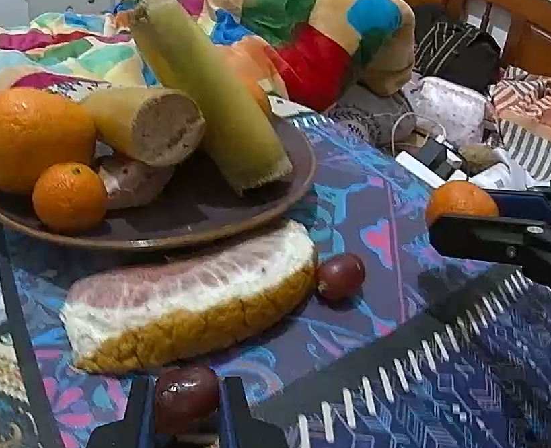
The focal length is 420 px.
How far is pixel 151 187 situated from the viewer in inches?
7.74

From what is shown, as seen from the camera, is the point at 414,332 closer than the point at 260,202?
Yes

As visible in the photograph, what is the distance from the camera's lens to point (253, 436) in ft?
0.276

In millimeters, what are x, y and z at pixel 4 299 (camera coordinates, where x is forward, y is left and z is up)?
(145, 113, -29)

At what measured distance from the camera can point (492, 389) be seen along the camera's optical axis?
0.497ft

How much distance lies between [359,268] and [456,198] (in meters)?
0.055

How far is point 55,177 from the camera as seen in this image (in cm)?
15.5

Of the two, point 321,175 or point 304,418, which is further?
point 321,175

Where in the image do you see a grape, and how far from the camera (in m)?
[186,407], 0.108 m

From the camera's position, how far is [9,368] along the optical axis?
0.393 ft

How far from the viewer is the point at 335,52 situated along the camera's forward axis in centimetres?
62.4

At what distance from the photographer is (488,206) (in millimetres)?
173

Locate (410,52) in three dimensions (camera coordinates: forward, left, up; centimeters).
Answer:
(73.7, -27.5, 33.9)

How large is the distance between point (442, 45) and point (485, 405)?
43.68 inches

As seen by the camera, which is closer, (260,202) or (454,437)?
(454,437)

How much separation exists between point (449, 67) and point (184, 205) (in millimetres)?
1018

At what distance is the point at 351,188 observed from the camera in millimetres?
261

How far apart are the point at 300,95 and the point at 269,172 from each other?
0.466 metres
